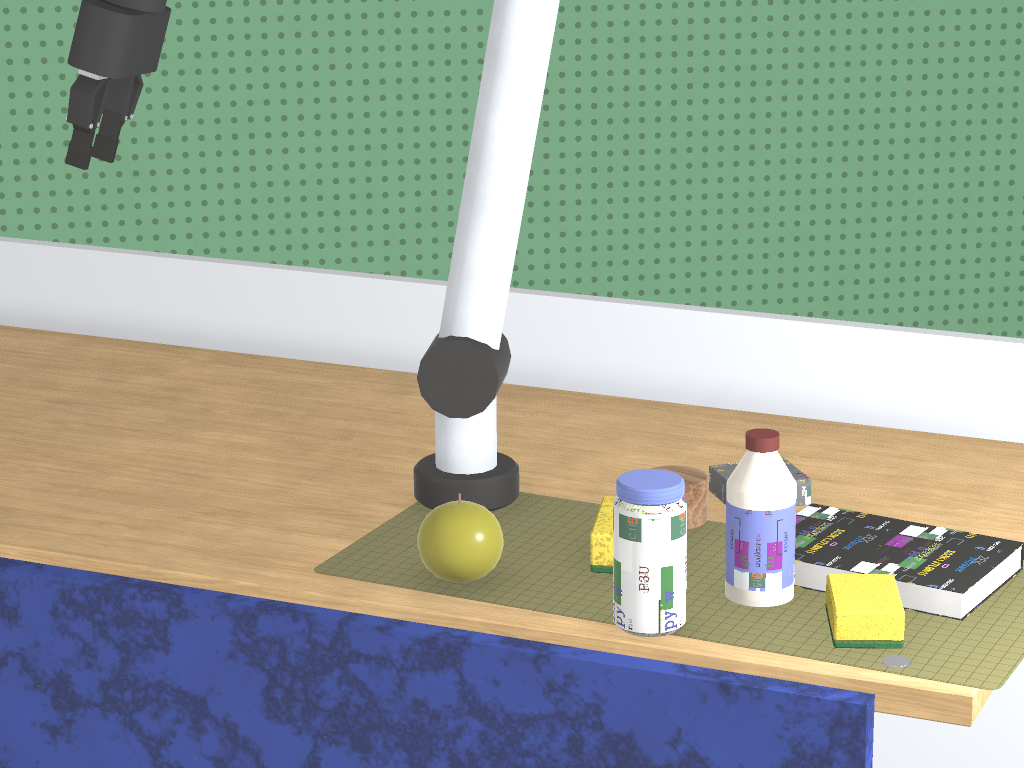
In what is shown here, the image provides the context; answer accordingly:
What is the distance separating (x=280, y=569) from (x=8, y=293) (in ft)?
3.148

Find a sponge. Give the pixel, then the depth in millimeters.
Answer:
(864, 611), 2161 millimeters

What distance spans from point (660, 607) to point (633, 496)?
0.102m

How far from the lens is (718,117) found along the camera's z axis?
4.784 metres

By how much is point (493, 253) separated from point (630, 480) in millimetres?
357

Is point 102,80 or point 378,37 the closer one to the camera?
point 102,80

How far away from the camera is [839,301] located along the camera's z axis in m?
4.928

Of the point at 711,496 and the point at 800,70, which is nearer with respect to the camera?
the point at 711,496

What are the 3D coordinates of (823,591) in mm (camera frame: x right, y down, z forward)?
(281, 187, 2294)

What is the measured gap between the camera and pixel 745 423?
2.776m

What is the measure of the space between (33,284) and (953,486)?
48.04 inches

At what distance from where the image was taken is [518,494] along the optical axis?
2.541 meters

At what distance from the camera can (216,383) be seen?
9.650 ft

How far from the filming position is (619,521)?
85.72 inches

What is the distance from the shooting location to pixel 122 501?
255.2 cm

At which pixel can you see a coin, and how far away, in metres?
[896, 661], 2.137 metres

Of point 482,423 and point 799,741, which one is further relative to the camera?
point 482,423

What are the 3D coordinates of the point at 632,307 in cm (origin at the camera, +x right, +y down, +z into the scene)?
(13.5, -8.6, 284.4)

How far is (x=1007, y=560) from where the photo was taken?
2.311 m
